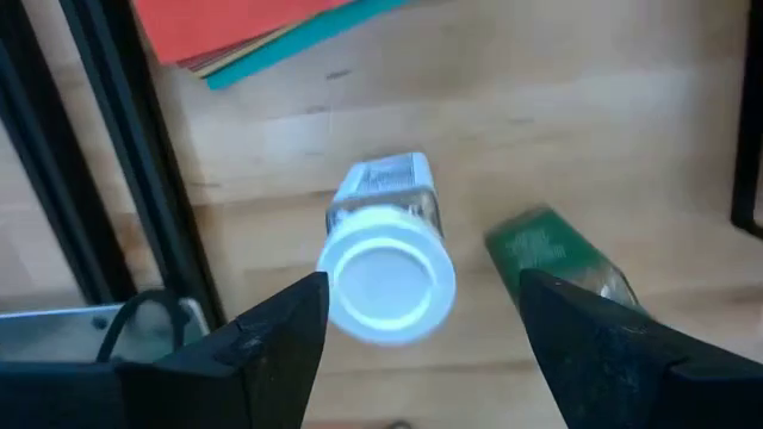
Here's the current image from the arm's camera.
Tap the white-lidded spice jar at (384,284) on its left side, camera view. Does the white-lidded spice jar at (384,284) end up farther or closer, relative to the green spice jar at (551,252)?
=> closer
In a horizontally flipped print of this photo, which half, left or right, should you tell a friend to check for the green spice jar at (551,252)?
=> left
